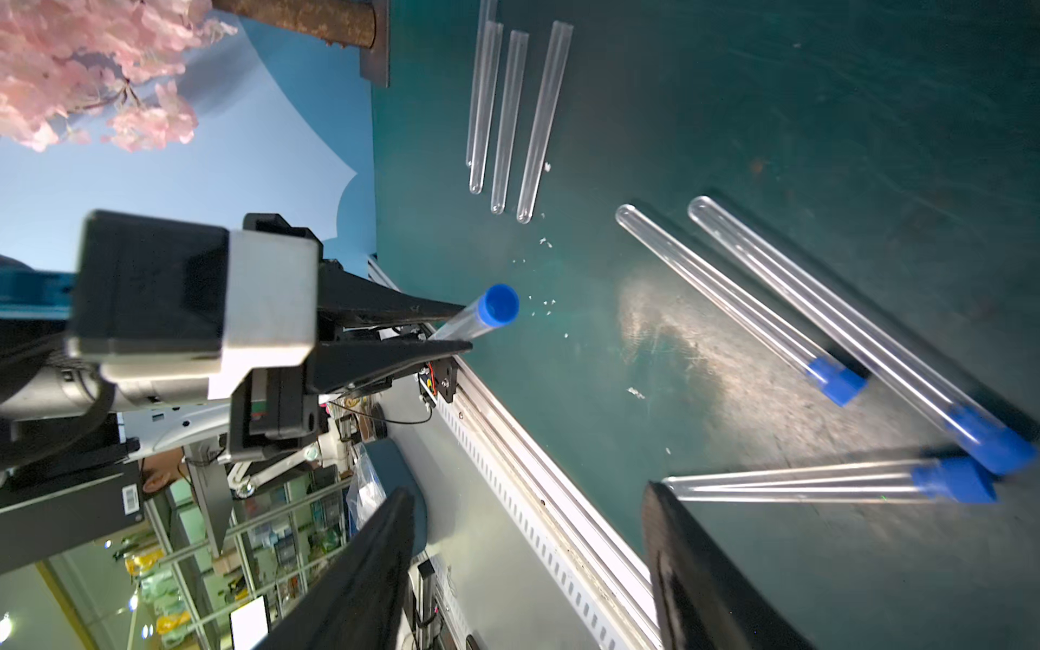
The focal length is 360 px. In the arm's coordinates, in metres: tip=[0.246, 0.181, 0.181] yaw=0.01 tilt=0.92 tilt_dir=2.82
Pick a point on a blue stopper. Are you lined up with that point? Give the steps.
Blue stopper: at (933, 481)
Spot straight below the gripper: (771, 361)
Gap right in the picture ≈ 0.065 m
Gap up in the picture ≈ -0.031 m
Picture right, in the arm's axes = (cos(yaw), sin(yaw)) = (cos(0.01), sin(0.01)) = (1.000, 0.010)
Picture up, in the arm's axes = (-sin(yaw), cos(yaw)) = (-0.010, 1.000)
Move = gap right × picture right + gap up × picture up = 0.065 × (1.000, 0.010) + (-0.031) × (-0.010, 1.000) = (0.065, -0.030) m
Target = tip + move = (0.246, 0.181) + (0.065, -0.030) = (0.311, 0.151) m
Length of the move = √(0.065² + (-0.030)²) = 0.072 m
Lined up (within 0.02 m)? 0.072 ≥ 0.02, so no
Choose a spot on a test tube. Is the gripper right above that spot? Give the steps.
Test tube: at (807, 357)
Spot straight below the gripper: (771, 361)
Gap right in the picture ≈ 0.016 m
Gap up in the picture ≈ 0.006 m
Picture right, in the arm's axes = (cos(yaw), sin(yaw)) = (cos(0.01), sin(0.01)) = (1.000, 0.010)
Picture up, in the arm's axes = (-sin(yaw), cos(yaw)) = (-0.010, 1.000)
Move = gap right × picture right + gap up × picture up = 0.016 × (1.000, 0.010) + 0.006 × (-0.010, 1.000) = (0.016, 0.006) m
Target = tip + move = (0.246, 0.181) + (0.016, 0.006) = (0.262, 0.187) m
Length of the move = √(0.016² + 0.006²) = 0.017 m
Lined up (within 0.02 m)? 0.017 < 0.02, so yes
